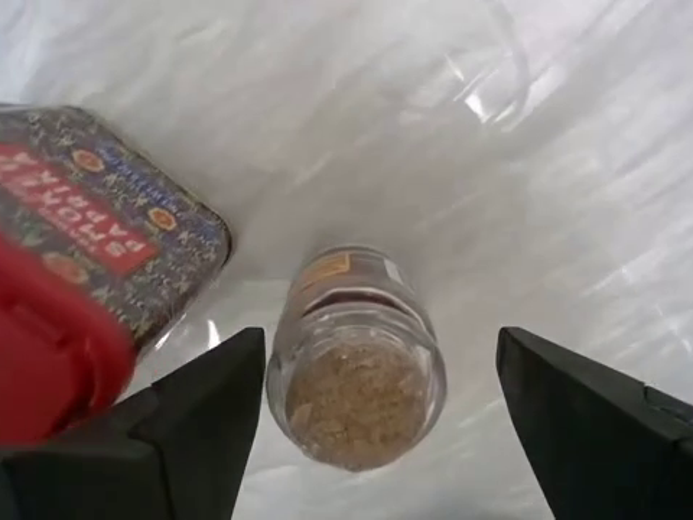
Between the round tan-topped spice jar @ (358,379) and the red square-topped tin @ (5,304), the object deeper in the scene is the round tan-topped spice jar.
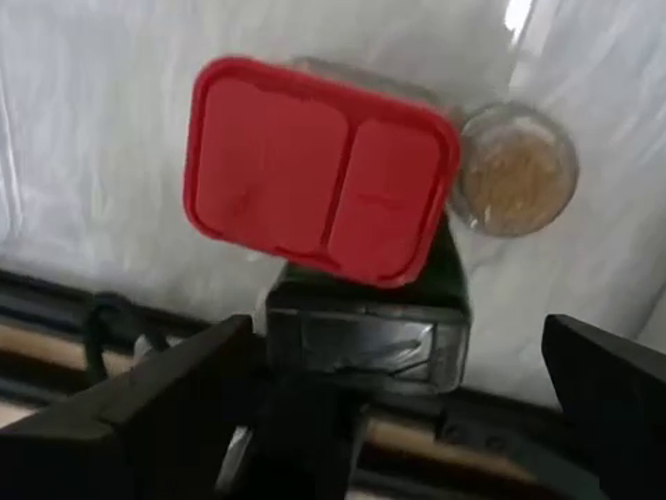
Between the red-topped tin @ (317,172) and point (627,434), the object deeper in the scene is the red-topped tin @ (317,172).
